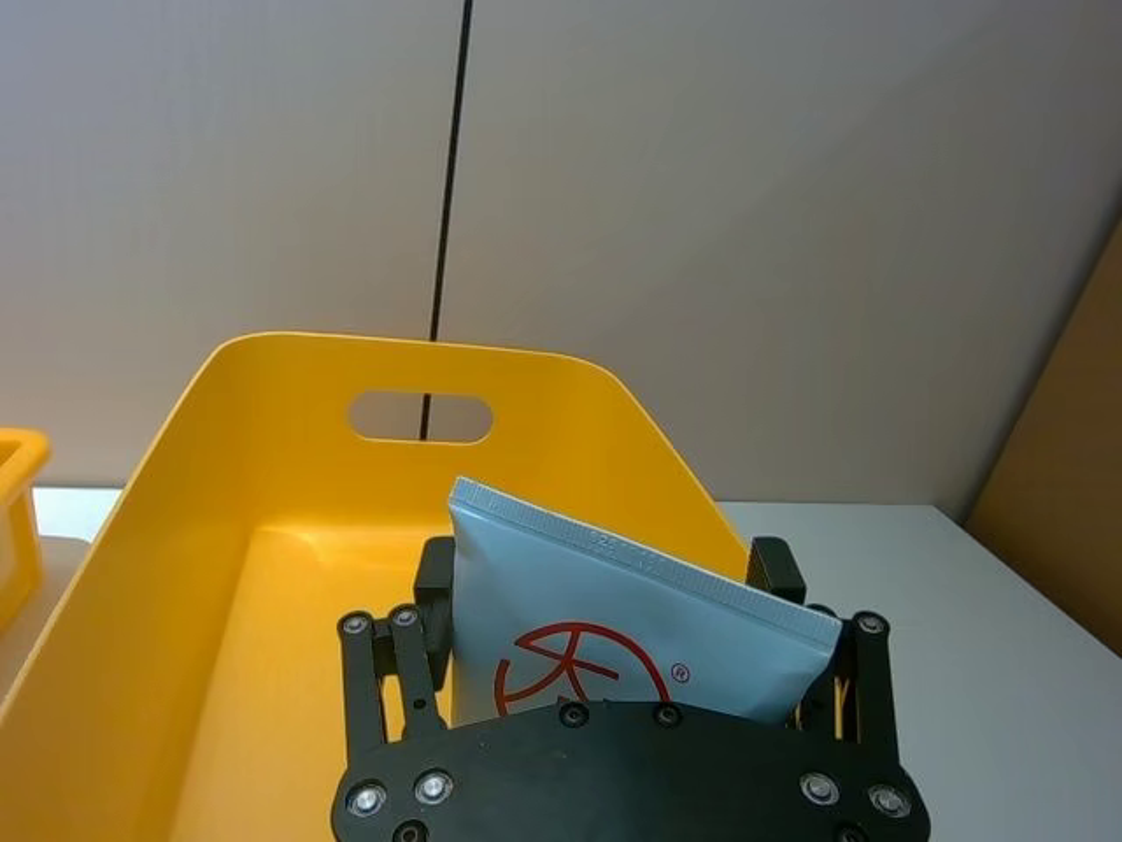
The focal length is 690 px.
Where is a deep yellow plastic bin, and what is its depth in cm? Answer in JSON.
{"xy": [25, 448], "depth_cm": 29.8}
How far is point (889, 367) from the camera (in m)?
0.48
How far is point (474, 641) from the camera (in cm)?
14.8
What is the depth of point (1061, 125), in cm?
42.6
